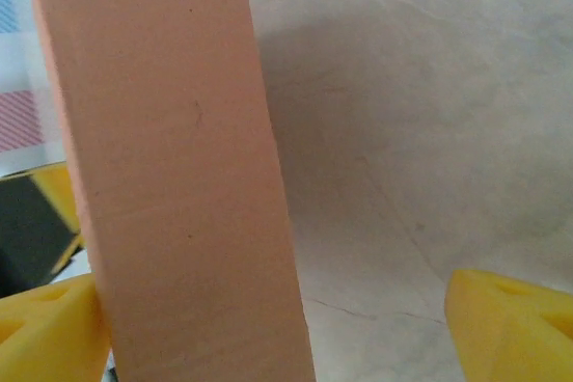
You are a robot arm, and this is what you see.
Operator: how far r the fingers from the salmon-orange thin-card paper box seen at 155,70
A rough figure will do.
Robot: Approximately 6 centimetres
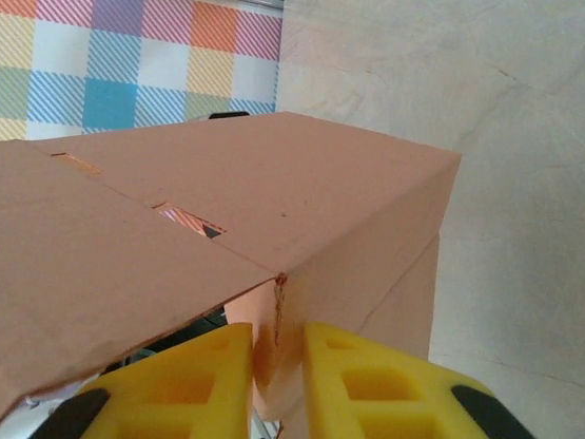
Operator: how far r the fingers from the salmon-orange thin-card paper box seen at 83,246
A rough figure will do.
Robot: Approximately 5 centimetres
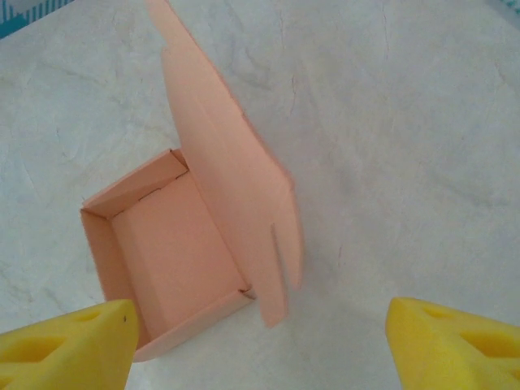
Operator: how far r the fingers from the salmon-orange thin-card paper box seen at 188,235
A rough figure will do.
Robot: Approximately 22 centimetres
